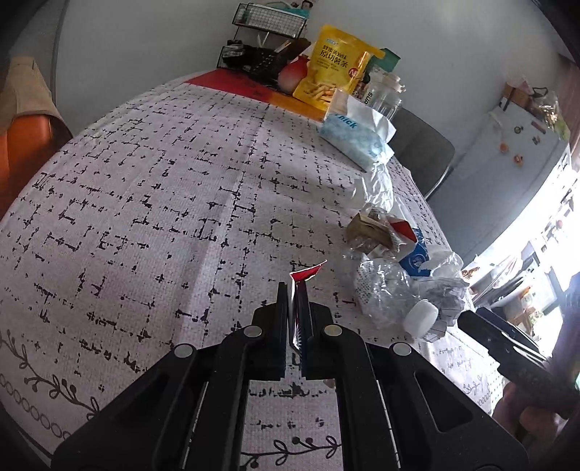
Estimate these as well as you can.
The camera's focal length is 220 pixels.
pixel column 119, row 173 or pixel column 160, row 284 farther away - pixel column 119, row 173
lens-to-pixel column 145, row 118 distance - 26 cm
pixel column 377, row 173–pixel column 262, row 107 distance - 32 cm
